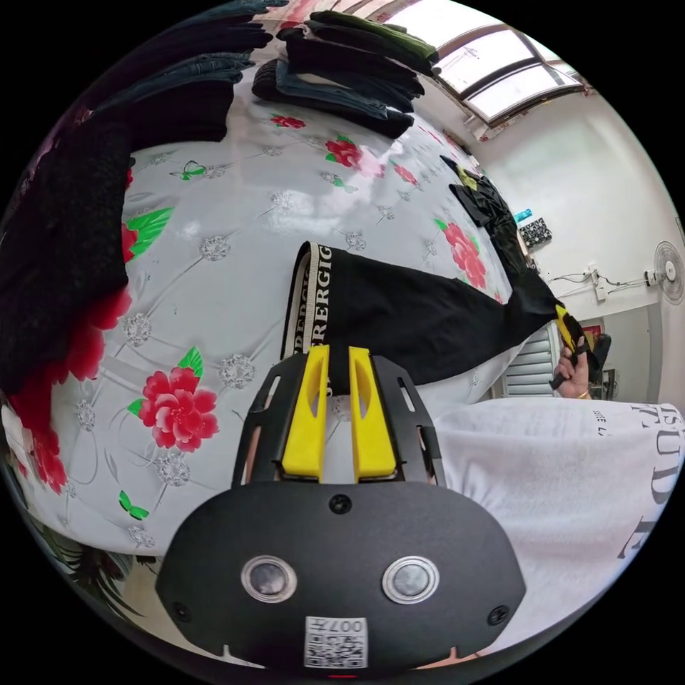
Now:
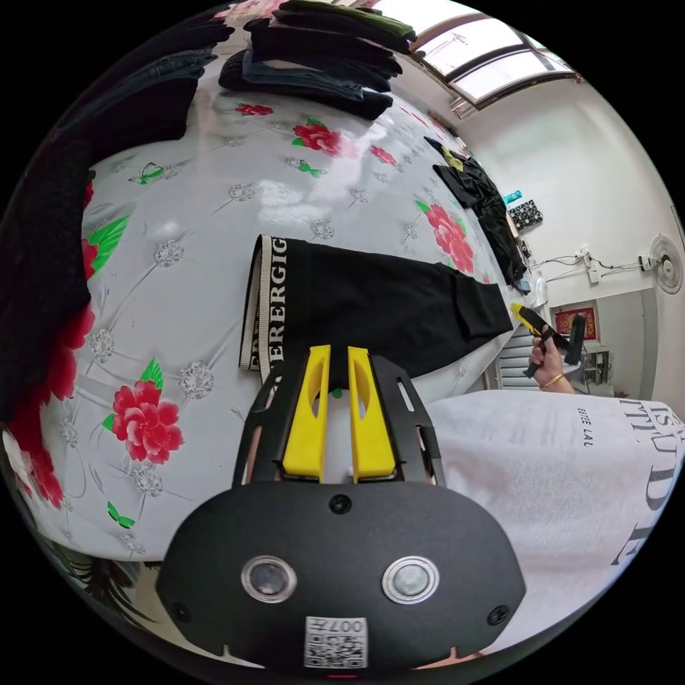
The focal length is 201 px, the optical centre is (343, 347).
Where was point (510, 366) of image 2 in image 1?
[516, 383]
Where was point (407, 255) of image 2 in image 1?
[428, 270]
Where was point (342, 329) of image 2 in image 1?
[373, 333]
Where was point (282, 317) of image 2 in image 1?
[325, 316]
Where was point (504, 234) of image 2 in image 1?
[514, 252]
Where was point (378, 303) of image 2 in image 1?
[404, 312]
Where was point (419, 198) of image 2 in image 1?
[438, 216]
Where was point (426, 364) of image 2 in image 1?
[444, 370]
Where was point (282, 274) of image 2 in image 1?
[326, 278]
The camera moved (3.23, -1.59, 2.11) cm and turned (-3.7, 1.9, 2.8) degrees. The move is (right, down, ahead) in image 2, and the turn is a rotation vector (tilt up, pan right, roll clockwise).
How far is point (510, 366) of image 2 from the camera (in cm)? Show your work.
Same point in image 1: (516, 383)
Lens distortion: too large to triangulate
Depth ~ 199.1 cm
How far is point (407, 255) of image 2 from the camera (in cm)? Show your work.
Same point in image 1: (428, 270)
Lens distortion: too large to triangulate
Depth ~ 34.6 cm
